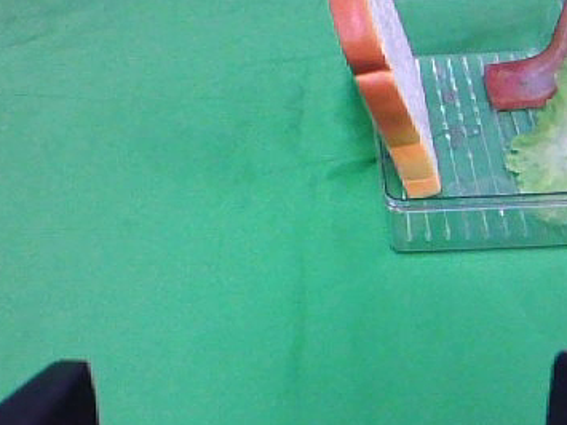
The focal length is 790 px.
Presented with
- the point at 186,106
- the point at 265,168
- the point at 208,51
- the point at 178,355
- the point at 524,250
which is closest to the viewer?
the point at 178,355

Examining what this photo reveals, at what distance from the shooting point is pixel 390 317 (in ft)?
1.361

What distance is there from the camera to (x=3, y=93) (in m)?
0.551

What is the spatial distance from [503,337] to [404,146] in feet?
0.371

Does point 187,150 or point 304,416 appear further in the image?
point 187,150

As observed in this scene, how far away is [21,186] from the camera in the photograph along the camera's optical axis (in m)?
0.495

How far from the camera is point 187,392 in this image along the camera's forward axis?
39.6 cm

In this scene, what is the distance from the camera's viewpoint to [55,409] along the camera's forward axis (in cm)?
10.3

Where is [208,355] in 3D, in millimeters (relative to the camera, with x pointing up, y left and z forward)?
(-73, 38, 408)

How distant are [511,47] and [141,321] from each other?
1.043 feet

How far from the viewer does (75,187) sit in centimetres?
49.1

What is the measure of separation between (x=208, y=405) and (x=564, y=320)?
18.8 centimetres

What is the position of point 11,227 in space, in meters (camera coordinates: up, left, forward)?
(-0.009, 0.159, 0.473)

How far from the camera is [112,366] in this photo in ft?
1.340

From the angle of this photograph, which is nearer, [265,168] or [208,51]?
[265,168]

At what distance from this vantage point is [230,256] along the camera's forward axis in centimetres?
44.8

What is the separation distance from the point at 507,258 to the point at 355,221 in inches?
3.47

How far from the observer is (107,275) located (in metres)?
0.446

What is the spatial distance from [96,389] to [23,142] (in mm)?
193

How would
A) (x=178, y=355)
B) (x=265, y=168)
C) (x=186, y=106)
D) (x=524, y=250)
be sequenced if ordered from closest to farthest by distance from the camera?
(x=178, y=355)
(x=524, y=250)
(x=265, y=168)
(x=186, y=106)

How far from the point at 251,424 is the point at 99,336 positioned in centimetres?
9.7

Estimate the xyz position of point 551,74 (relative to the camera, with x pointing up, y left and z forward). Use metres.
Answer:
(0.091, -0.176, 0.511)

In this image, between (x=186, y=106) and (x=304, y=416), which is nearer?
(x=304, y=416)
